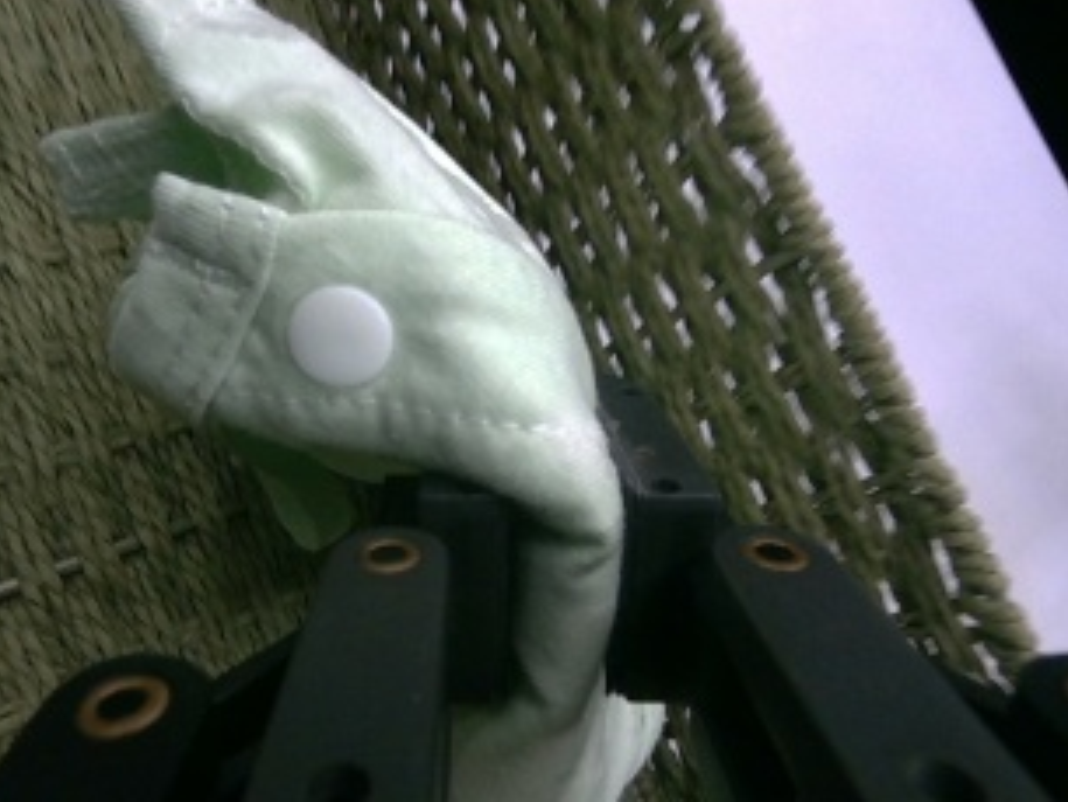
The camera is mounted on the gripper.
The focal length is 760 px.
| measured distance the pale green cloth at (397, 365) to the white snap button at (337, 334) (inches) | 0.3 |
| the white snap button aperture needed (inches) | 0.5 |
| estimated depth of the white snap button (inches) | 3.2 |
